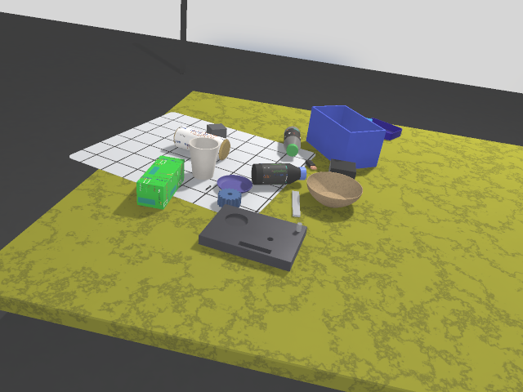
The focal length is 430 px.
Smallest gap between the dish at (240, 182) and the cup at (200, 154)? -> 2.3 centimetres
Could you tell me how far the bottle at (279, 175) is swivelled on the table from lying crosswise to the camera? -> 14°
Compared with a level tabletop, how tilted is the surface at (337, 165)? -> 2°
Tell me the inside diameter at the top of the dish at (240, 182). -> 7.4 centimetres
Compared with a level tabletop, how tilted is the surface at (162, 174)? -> 0°
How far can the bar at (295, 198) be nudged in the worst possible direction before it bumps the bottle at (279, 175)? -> 2.3 centimetres
